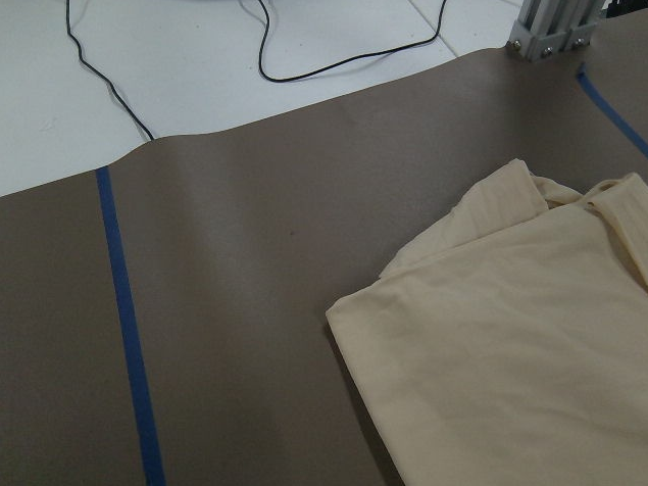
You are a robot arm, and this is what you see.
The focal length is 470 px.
Which has the larger distance to the camera, the spot at (411, 37) or the spot at (534, 437)?
Of the spot at (411, 37) and the spot at (534, 437), the more remote from the camera is the spot at (411, 37).
Camera distance of the spot at (108, 300)?
The spot at (108, 300) appears at a camera distance of 312 mm.
Say the depth of the spot at (53, 343).
The camera is separated from the spot at (53, 343) by 298 mm.
please estimate depth for the spot at (528, 293)
From the viewpoint of this photo, the spot at (528, 293) is 303 mm away.
distance camera the spot at (389, 398)
Relative to the camera, the spot at (389, 398) sits at a depth of 271 mm.
What distance is the spot at (627, 388) from the camera at?
The spot at (627, 388) sits 268 mm from the camera.
What's the as-the-crow-flies distance from the spot at (411, 37) to the spot at (627, 388)?
distance from the spot at (411, 37) to the spot at (627, 388) is roughly 497 mm
